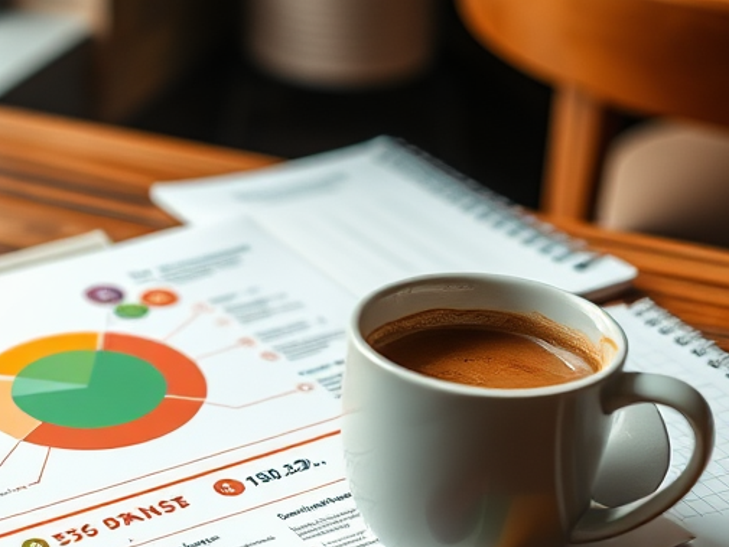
Estimate the camera's range to the surface at (644, 215).
A) 47 centimetres
B) 106 centimetres
C) 159 centimetres
D) 70 centimetres

B) 106 centimetres

What depth would a depth sensor at the camera report for the printed document?
A) 64 centimetres
B) 34 centimetres

A) 64 centimetres

Work out whether the white coffee mug or the spiral notebook at (394, 222) is the more distant one.
A) the white coffee mug
B) the spiral notebook

B) the spiral notebook

how far between the printed document at (51, 501) and the spiral notebook at (394, 222)
A) 14 centimetres
B) 24 centimetres
C) 40 centimetres
D) 8 centimetres

B) 24 centimetres

